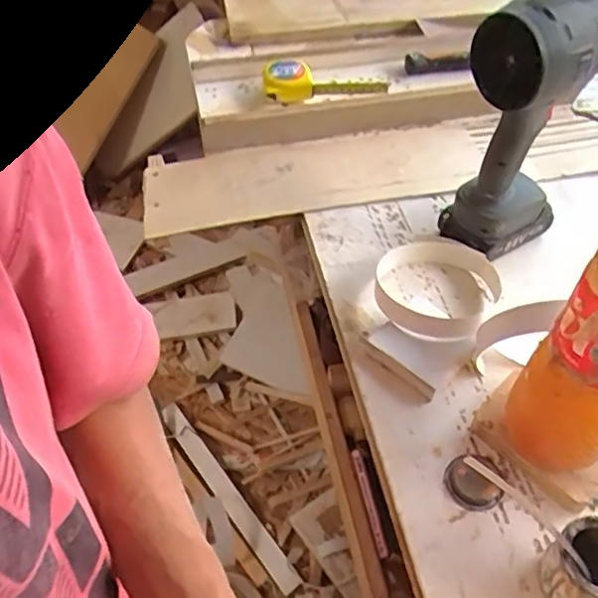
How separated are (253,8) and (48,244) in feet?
2.94

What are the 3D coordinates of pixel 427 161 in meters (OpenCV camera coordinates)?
(0.157, -0.168, 0.751)

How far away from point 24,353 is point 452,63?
2.367 ft

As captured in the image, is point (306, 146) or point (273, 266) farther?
point (273, 266)

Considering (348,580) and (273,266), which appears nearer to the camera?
(348,580)

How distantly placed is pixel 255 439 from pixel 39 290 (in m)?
1.11

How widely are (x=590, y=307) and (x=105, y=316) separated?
0.927 ft

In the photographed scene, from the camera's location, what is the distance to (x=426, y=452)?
1.693ft

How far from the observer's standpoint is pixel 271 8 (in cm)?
102.6

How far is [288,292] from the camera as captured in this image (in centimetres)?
92.4

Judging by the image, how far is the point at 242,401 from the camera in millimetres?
1407

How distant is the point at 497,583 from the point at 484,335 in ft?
0.67

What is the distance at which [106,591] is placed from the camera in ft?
1.09

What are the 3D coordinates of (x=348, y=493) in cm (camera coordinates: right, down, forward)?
(5.7, 22.5, 70.9)

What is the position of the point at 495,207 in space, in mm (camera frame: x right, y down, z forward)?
(196, -92, 613)

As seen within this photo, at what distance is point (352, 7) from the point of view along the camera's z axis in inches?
38.11

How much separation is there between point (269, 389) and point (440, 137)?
0.78m

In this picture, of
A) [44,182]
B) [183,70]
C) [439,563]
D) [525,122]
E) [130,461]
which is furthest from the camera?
[183,70]

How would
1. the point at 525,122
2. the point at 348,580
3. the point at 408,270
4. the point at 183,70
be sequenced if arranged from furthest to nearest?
the point at 183,70 → the point at 348,580 → the point at 408,270 → the point at 525,122

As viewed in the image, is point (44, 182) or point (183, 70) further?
point (183, 70)

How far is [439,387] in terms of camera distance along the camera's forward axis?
0.55 m

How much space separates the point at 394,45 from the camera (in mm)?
914

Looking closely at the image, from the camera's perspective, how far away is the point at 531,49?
0.47 meters
